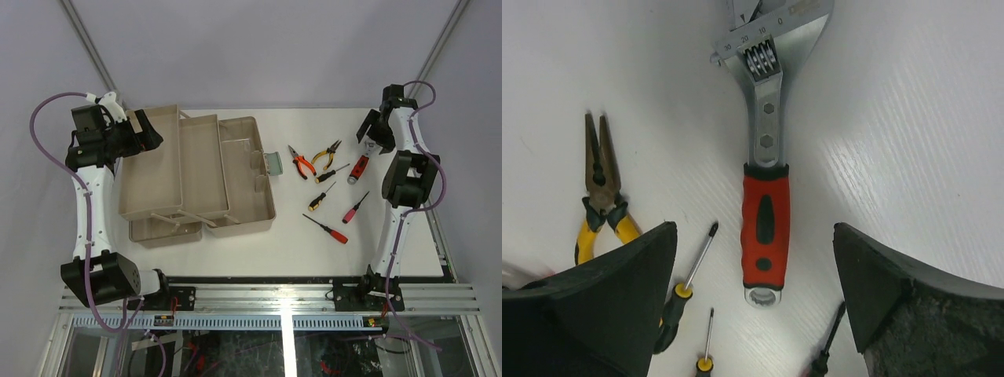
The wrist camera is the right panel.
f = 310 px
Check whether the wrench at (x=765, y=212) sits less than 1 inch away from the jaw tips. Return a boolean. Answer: false
